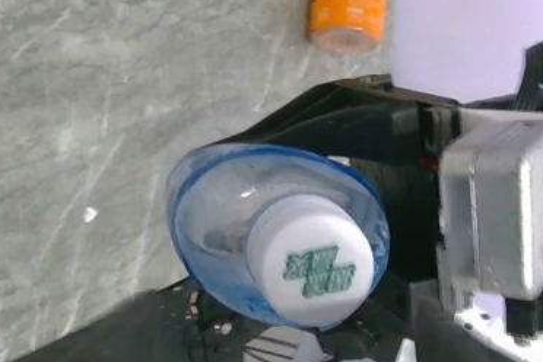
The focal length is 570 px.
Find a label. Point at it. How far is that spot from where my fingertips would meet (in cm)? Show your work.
Where the fingertips would meet: pixel (284, 298), depth ≈ 14.9 cm
Label: pixel (314, 266), depth ≈ 14.2 cm
Forward = object depth - fingertip depth = 14.2 - 14.9 = -0.7 cm
Right of the fingertips ≈ 0.8 cm
Down from the fingertips ≈ -0.9 cm
Straight-line distance = √(forward² + right² + down²) = √((-0.7)² + 0.8² + (-0.9)²) = 1.4 cm
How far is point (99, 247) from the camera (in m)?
0.370
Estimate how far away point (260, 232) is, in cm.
14.0
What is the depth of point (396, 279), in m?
0.215
